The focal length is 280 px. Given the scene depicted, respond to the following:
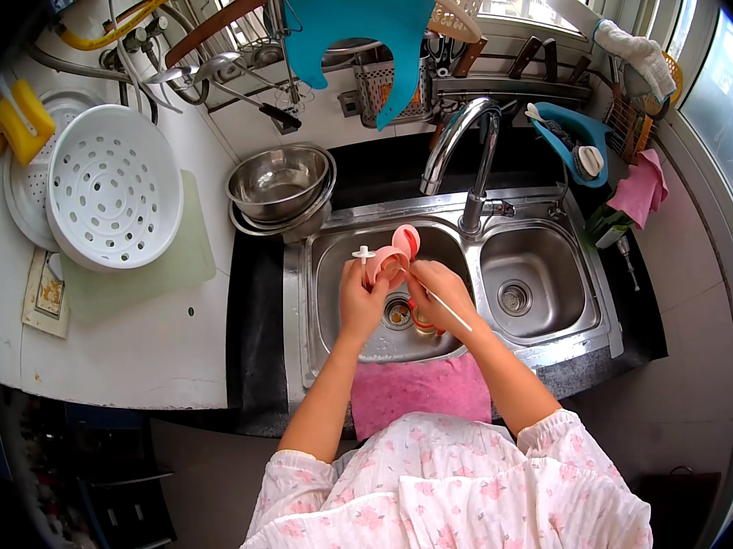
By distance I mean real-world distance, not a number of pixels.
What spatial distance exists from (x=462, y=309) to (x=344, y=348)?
6.50 inches

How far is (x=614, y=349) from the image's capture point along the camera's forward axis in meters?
0.45

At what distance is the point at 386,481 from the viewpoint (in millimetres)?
243

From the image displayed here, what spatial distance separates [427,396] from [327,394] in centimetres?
24.7

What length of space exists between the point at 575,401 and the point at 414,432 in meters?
0.80

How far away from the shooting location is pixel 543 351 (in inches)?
19.55

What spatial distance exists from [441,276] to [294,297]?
372 mm

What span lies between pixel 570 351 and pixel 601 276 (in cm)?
22.6

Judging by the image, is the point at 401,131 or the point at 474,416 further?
the point at 401,131

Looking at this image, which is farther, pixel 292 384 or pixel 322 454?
pixel 292 384

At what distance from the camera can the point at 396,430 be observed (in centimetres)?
35.0

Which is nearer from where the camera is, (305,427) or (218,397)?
(305,427)

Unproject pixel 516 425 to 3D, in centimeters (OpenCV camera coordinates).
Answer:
(20.2, 20.8, 30.3)

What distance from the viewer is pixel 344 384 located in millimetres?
363

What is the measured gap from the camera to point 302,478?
26.9 cm

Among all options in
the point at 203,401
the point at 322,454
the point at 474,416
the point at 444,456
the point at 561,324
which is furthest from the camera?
the point at 561,324

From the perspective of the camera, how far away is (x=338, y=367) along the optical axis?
35.8cm

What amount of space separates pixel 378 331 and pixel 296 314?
0.25 meters

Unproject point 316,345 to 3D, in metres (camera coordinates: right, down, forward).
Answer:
(-0.109, 0.151, 0.585)

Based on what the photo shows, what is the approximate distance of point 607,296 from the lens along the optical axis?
0.51 meters

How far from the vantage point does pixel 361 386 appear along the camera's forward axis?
20.93 inches

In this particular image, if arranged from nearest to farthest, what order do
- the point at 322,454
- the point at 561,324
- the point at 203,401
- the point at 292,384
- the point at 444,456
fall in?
1. the point at 444,456
2. the point at 322,454
3. the point at 203,401
4. the point at 292,384
5. the point at 561,324

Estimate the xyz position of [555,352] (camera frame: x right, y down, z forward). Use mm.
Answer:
(403, 169, 489)
